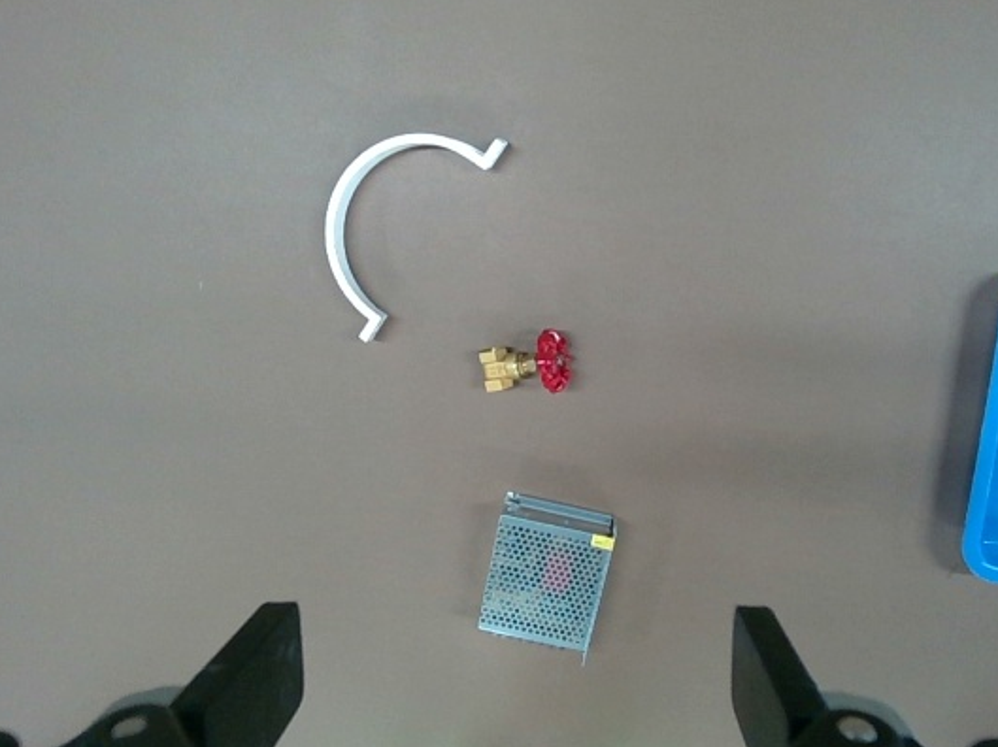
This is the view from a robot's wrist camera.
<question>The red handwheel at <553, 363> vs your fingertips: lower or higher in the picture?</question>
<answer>higher</answer>
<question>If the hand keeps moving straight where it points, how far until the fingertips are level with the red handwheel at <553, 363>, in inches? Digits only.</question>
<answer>16.6</answer>
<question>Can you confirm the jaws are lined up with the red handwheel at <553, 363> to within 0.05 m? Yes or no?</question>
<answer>yes</answer>
